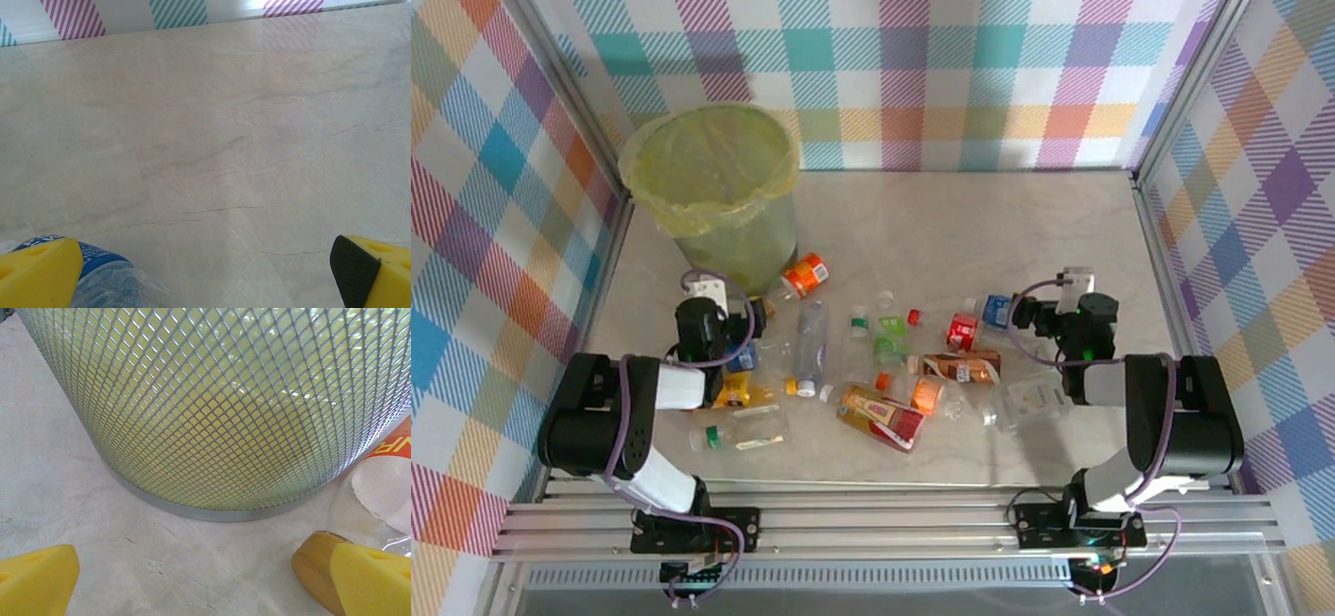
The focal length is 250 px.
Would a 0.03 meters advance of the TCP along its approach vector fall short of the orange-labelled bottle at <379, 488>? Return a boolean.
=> true
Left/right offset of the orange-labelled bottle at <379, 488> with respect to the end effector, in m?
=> right: 0.105
